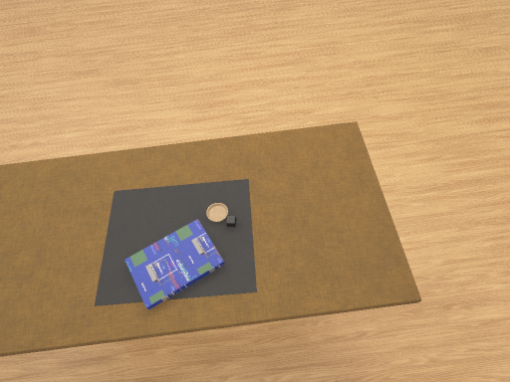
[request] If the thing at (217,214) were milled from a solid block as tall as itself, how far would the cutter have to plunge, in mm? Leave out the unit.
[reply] 7
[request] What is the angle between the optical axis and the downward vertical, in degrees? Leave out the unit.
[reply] 33
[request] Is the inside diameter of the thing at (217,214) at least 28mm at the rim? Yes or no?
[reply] yes
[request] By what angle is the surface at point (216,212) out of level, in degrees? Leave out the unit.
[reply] 1
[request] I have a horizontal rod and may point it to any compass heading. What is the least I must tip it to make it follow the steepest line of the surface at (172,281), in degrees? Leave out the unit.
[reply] 0
